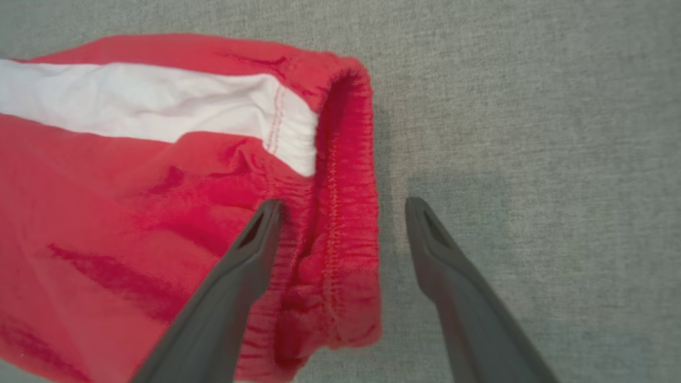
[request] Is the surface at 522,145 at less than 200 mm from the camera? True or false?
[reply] True
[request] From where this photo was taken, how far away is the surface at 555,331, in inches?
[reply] 4.8 in
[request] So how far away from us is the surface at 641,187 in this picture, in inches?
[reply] 4.5 in
